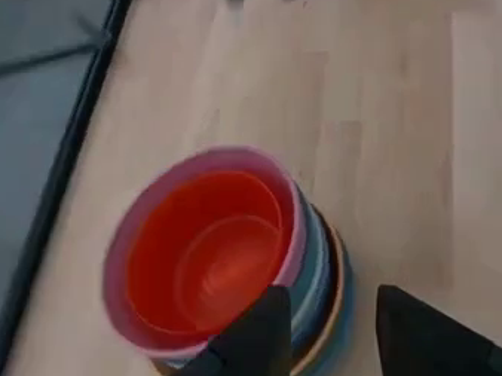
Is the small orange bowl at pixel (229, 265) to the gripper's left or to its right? Left
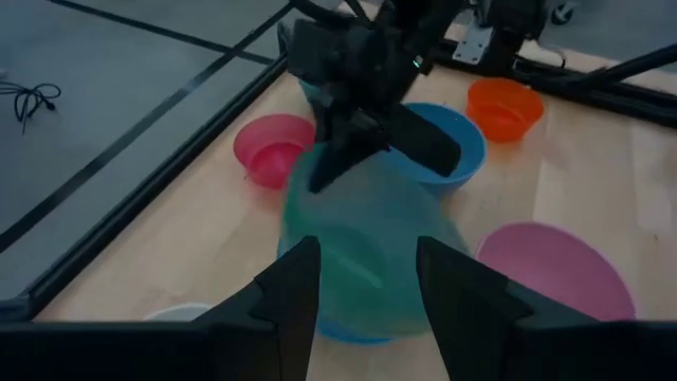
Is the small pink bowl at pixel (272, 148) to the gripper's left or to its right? Left
